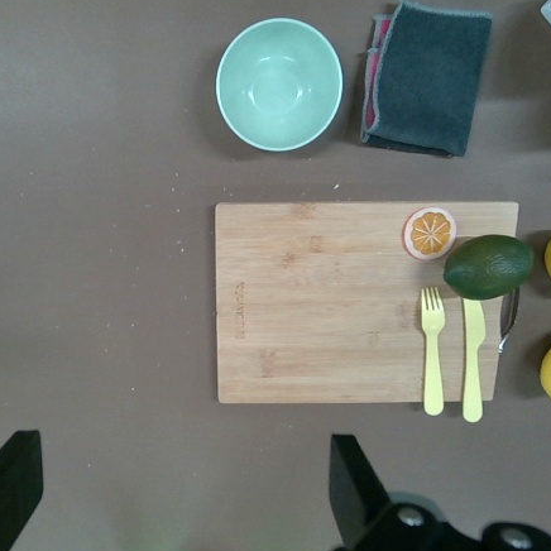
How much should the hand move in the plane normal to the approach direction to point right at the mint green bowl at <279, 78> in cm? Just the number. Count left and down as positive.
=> (-7.2, -21.2)
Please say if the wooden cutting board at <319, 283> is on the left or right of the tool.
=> right
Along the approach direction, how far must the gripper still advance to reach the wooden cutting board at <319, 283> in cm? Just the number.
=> 38.7
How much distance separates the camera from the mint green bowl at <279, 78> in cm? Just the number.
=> 49.9
